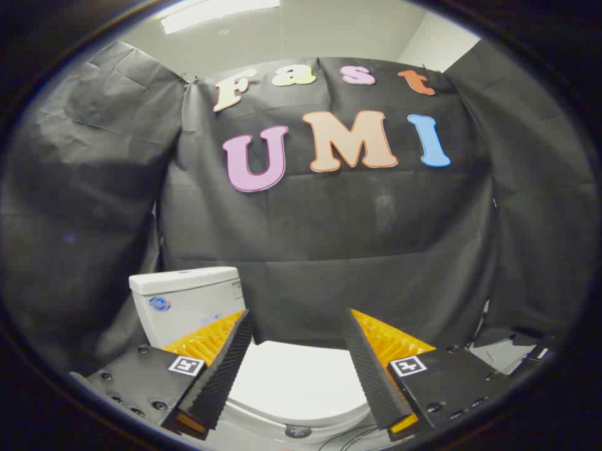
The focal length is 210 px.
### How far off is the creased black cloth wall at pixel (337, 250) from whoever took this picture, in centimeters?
Maybe 75.5 cm.

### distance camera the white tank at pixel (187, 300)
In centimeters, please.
I'd say 44.7 cm.

